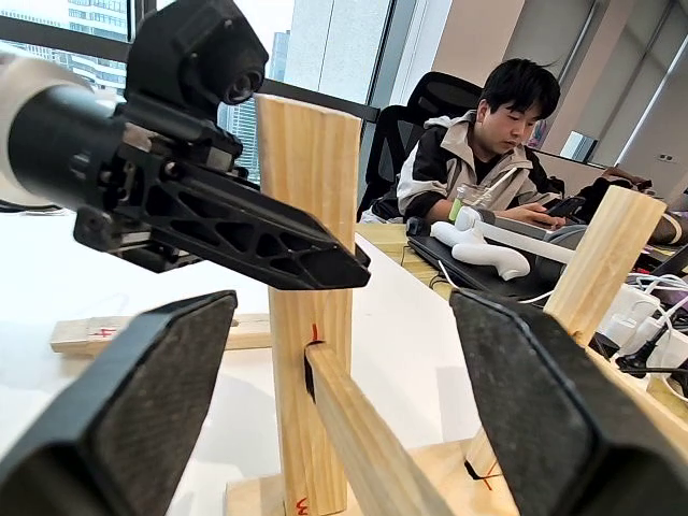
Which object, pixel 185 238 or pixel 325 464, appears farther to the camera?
pixel 325 464

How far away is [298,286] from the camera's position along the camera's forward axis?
113 millimetres

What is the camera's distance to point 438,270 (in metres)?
0.63

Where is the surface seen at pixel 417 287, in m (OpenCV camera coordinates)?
(0.122, 0.016, 0.533)

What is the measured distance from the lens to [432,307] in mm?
484

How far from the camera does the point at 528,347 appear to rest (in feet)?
0.21

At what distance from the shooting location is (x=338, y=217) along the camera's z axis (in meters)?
0.12

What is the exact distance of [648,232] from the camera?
16.1 centimetres

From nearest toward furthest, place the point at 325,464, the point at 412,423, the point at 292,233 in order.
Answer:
the point at 292,233, the point at 325,464, the point at 412,423

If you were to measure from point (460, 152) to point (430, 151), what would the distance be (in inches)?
3.67

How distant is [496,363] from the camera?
7.4 centimetres

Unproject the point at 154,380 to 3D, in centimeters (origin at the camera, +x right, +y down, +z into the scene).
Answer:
(-3.6, 1.9, 6.2)

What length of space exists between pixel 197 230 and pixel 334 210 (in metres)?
0.05

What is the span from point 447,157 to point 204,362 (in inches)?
44.18

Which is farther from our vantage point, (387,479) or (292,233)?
(292,233)

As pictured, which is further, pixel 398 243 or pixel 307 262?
pixel 398 243

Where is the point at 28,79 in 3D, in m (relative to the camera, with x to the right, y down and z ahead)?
(-0.119, -0.075, 0.120)

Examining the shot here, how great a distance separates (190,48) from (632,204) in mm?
197

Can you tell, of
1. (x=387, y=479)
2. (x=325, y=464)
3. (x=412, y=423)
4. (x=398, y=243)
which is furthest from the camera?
(x=398, y=243)

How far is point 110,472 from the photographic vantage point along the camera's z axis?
0.168 feet

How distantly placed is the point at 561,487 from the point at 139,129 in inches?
5.63

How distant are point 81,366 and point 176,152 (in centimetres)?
24.6

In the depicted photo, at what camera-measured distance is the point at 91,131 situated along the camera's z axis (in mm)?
115
